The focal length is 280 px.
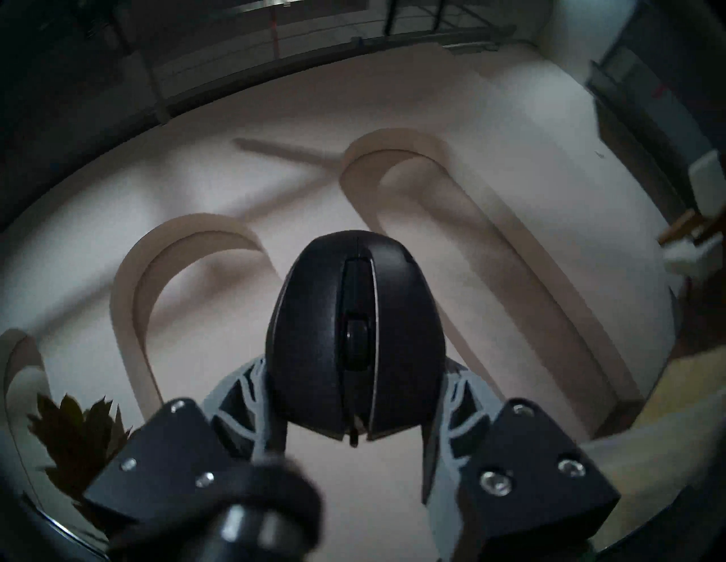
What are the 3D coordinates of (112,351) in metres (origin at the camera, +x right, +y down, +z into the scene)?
(-1.090, 0.319, 1.055)

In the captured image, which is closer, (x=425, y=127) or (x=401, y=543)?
(x=401, y=543)

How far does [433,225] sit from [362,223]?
1.672ft

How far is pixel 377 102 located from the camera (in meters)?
1.74

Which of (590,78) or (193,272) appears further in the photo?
(590,78)

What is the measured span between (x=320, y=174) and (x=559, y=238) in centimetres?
139.8

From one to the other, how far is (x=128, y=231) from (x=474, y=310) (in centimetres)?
188.7

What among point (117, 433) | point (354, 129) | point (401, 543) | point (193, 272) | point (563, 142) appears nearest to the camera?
point (117, 433)

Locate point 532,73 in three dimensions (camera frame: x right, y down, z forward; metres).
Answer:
(1.880, -2.220, 2.494)

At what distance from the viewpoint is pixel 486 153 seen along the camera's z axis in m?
1.65

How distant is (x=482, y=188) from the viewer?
1.60m

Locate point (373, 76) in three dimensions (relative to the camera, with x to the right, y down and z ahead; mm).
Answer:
(114, -1477, 1855)

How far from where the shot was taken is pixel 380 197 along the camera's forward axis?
1689 millimetres

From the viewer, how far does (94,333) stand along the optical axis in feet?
3.51

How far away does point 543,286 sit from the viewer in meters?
1.56

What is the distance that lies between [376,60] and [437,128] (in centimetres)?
84.4

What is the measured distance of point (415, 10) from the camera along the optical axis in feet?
8.27

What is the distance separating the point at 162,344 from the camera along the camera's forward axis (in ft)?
4.18

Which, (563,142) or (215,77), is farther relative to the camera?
(563,142)

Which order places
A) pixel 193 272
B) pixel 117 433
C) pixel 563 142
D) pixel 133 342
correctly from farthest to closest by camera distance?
pixel 563 142, pixel 193 272, pixel 133 342, pixel 117 433

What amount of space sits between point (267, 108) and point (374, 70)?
86.8cm

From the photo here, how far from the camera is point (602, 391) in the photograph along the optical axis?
1.36 metres

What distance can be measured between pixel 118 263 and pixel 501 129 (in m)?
2.44
